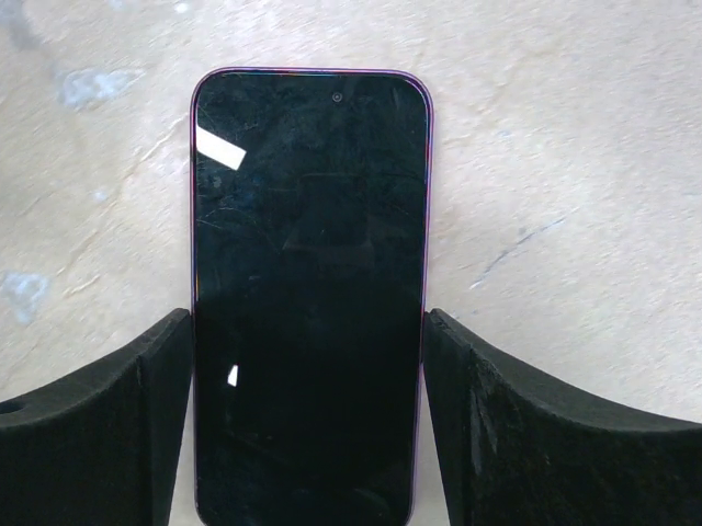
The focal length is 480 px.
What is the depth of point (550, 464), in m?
0.069
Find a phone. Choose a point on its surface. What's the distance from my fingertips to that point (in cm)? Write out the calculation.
Where the fingertips would meet: at (309, 319), depth ≈ 15.0 cm
Phone: at (310, 148), depth ≈ 13.9 cm
Ahead = object depth - fingertip depth = 13.9 - 15.0 = -1.1 cm
Right of the fingertips ≈ 0.0 cm
Down from the fingertips ≈ -5.1 cm
Straight-line distance = sqrt(ahead^2 + right^2 + down^2) = sqrt((-1.1)^2 + 0.0^2 + (-5.1)^2) = 5.2 cm
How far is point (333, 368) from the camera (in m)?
0.147
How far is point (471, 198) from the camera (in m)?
0.150
